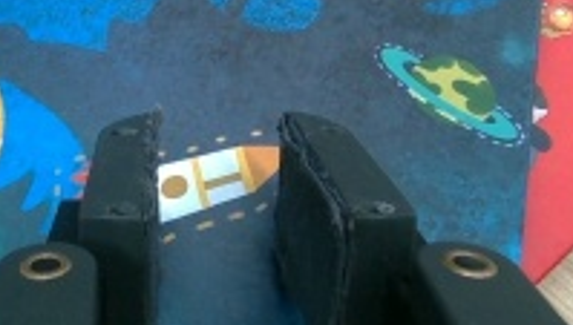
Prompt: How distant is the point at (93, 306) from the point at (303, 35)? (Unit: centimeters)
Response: 8.8 centimetres.

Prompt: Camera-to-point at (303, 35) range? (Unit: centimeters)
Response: 13.4 centimetres.

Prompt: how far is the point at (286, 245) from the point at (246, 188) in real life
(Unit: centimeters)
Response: 1.8 centimetres.

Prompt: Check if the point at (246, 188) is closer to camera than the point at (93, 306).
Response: No.

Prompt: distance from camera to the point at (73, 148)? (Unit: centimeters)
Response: 11.6 centimetres.

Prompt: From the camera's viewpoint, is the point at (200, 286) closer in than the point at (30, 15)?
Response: Yes.

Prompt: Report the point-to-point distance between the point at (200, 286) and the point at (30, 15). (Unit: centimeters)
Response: 7.1 centimetres.

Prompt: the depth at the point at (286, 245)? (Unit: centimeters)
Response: 10.3 centimetres.

